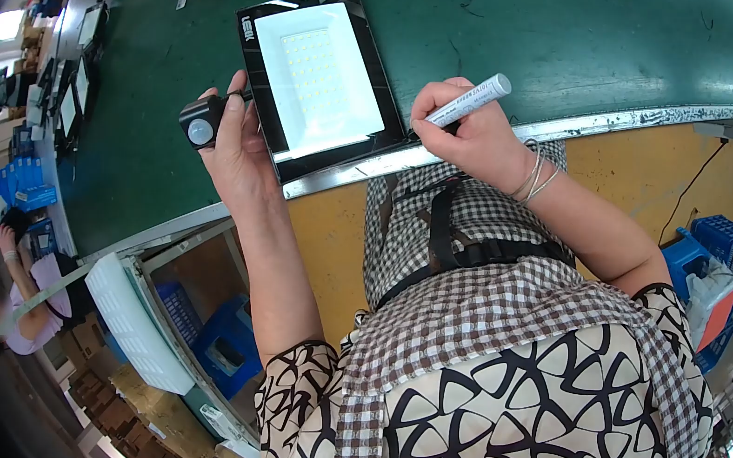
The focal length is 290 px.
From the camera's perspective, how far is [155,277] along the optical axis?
5.253 ft

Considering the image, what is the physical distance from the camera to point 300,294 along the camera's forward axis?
0.970 ft

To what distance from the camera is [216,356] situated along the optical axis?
3.815 ft

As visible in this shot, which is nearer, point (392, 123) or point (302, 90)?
point (302, 90)

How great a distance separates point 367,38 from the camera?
24.1cm

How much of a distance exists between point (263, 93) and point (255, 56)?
0.130 ft

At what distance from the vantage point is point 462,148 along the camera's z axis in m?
0.21

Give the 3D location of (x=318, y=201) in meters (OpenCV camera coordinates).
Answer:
(-0.206, -0.114, 1.199)

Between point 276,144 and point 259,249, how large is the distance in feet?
0.32

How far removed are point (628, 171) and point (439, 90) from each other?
1.24m

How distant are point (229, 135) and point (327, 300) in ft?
4.11

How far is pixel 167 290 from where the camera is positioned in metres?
1.62

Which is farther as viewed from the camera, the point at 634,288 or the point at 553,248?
the point at 553,248

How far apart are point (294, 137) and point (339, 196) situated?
3.006 feet

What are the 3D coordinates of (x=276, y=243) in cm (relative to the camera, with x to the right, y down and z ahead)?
(-8.6, 1.4, 26.2)

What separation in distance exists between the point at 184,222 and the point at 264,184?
281 millimetres

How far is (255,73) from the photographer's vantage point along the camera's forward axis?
21.5 centimetres

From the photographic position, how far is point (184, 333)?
166.4 centimetres

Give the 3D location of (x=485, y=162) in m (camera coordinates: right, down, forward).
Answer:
(0.095, -0.054, 0.212)

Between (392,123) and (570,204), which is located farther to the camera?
(392,123)

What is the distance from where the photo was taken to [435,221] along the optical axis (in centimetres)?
30.9
